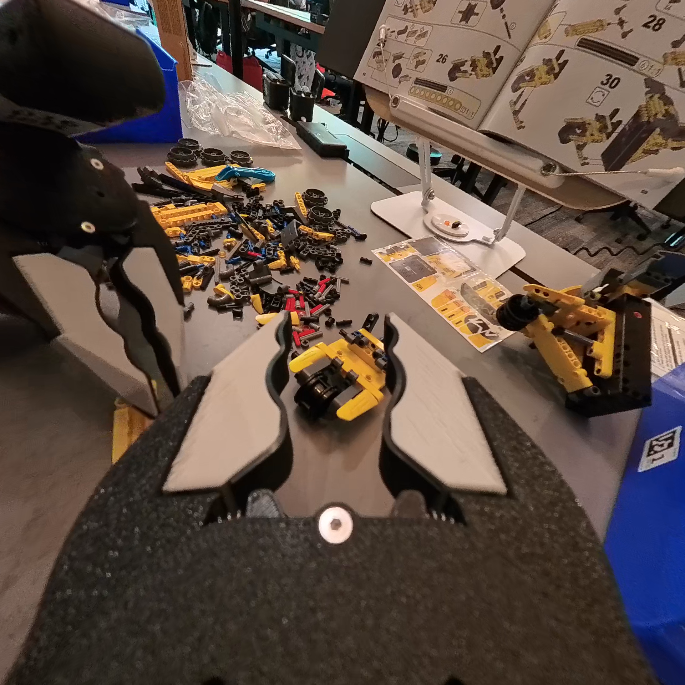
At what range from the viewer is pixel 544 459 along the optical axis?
0.223ft

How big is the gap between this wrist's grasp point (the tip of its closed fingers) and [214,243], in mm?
253

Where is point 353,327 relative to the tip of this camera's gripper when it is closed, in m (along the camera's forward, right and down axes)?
(0.136, 0.011, -0.001)

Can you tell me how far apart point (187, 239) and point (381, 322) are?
22.9cm

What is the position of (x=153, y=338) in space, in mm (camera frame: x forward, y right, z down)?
(183, -121, -2)

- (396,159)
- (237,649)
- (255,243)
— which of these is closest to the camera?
(237,649)

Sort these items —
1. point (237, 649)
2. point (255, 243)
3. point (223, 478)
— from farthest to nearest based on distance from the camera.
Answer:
1. point (255, 243)
2. point (223, 478)
3. point (237, 649)

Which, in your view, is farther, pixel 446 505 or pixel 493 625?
pixel 446 505

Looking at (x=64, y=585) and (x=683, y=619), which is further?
(x=683, y=619)

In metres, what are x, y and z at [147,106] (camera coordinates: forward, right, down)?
(0.124, -0.084, -0.102)

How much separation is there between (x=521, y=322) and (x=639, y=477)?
144mm

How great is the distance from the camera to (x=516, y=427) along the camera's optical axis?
0.076m

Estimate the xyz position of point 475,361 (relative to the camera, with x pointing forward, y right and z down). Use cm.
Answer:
(29.1, 13.4, 2.0)

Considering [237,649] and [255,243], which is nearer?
[237,649]

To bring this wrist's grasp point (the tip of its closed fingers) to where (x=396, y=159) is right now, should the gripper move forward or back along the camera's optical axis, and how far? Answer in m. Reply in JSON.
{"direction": "forward", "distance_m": 0.490}

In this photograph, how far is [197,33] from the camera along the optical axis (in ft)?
11.580

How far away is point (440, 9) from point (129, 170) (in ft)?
1.389

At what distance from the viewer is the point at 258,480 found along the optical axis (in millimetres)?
66

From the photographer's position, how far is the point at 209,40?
11.575 feet

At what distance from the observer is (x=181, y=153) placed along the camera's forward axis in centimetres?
43.2

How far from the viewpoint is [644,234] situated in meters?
2.782

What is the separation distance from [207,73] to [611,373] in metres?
1.364

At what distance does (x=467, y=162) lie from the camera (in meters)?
2.561

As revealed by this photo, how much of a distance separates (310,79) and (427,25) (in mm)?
3641

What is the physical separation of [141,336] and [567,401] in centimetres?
37.0

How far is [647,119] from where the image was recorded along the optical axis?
0.771 ft

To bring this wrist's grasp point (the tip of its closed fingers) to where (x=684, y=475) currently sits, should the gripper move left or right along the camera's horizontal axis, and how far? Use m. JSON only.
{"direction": "right", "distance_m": 0.218}
